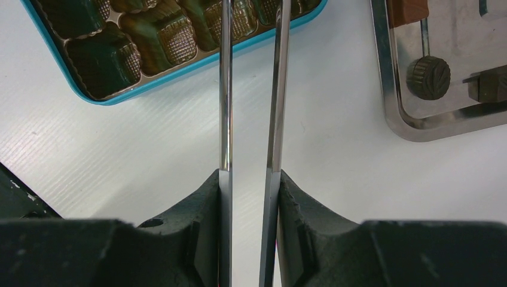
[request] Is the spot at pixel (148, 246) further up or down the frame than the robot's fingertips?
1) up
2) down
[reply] 2
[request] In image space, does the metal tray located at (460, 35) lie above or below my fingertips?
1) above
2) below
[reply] 1
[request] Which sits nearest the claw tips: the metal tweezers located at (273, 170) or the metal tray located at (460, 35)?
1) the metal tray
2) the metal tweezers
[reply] 2
